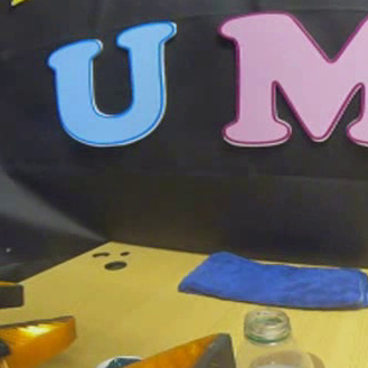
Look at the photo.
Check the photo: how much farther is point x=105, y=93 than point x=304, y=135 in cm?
Point x=105, y=93 is 17.4 centimetres farther back.
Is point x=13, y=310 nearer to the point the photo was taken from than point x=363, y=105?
no
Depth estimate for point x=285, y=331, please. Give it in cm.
Looks like 25.5 centimetres.
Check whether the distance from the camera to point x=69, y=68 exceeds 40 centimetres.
yes
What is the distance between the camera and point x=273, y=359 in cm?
The depth is 25.3 centimetres.
